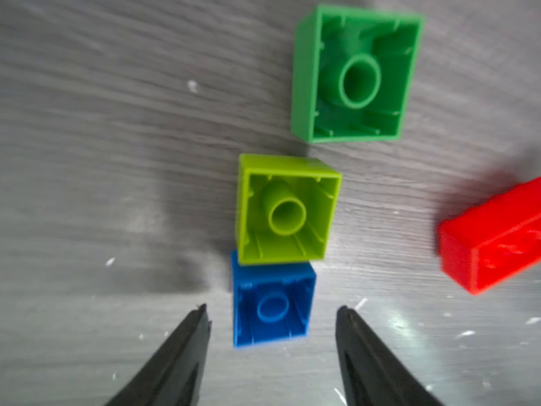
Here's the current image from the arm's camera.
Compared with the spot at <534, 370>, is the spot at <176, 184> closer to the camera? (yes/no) Yes
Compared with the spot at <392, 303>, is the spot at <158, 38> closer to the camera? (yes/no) Yes
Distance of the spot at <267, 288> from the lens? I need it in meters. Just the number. 0.090
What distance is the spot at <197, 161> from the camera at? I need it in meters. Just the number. 0.084
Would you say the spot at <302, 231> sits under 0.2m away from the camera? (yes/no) Yes
